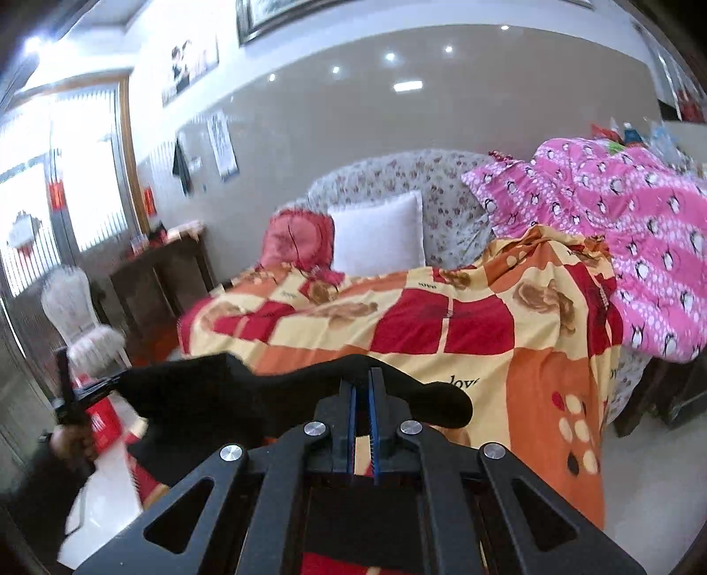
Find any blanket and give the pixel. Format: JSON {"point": [442, 319]}
